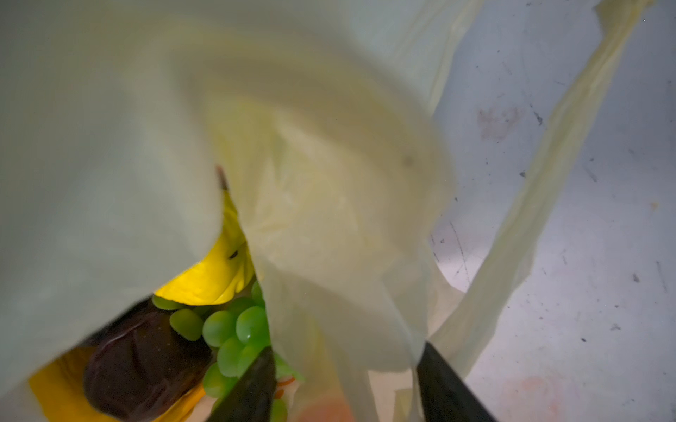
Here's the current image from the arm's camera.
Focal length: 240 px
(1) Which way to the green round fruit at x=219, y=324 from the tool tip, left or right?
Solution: Should be left.
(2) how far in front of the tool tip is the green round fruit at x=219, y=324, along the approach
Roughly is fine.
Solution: It's 3cm.
